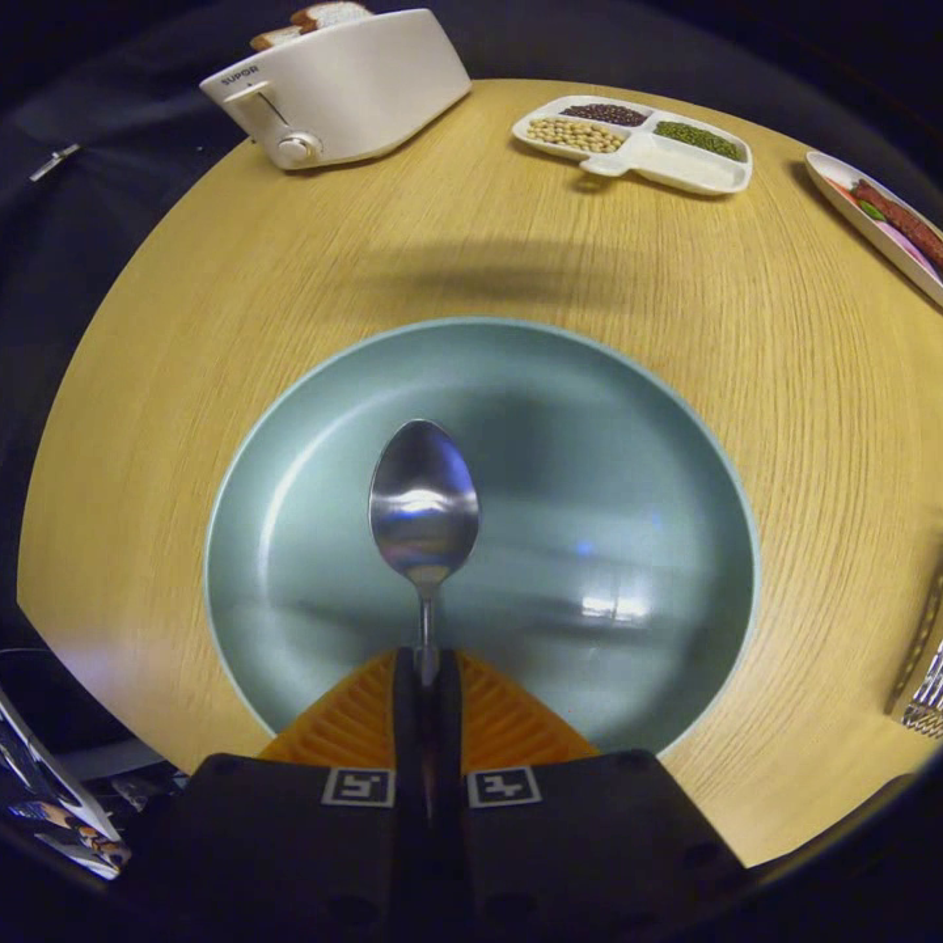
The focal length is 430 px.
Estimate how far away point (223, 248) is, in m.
0.25
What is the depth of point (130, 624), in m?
0.21
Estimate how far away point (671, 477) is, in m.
0.13
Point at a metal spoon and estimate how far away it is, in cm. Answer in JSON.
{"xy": [425, 502], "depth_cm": 14.3}
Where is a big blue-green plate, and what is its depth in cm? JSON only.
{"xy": [599, 593], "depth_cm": 13.9}
